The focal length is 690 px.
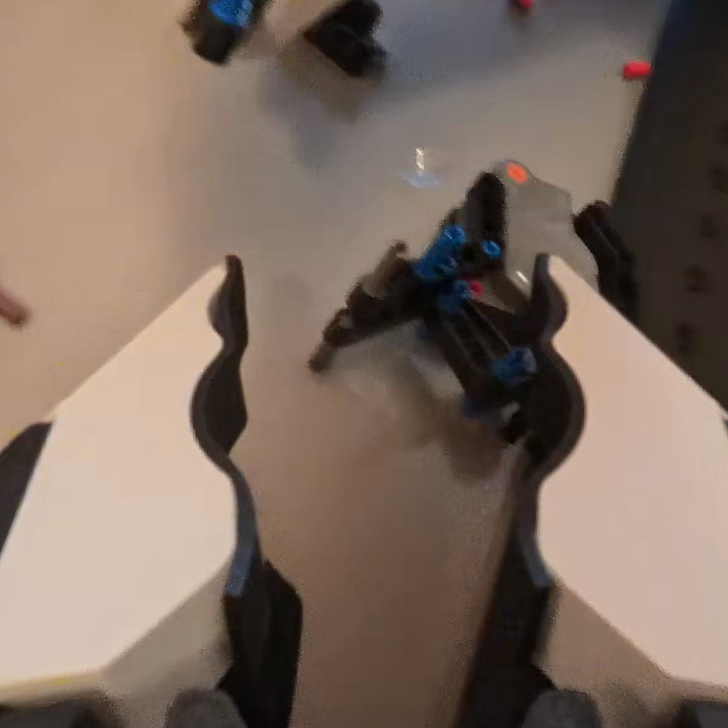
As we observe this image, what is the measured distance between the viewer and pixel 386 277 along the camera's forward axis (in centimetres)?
16.8

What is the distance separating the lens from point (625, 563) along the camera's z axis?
0.236 feet

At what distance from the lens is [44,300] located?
0.176 meters

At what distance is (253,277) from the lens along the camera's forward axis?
19.3 centimetres

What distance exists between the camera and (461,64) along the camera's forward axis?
0.234 m

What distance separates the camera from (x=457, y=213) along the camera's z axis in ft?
0.631

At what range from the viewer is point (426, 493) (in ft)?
0.623
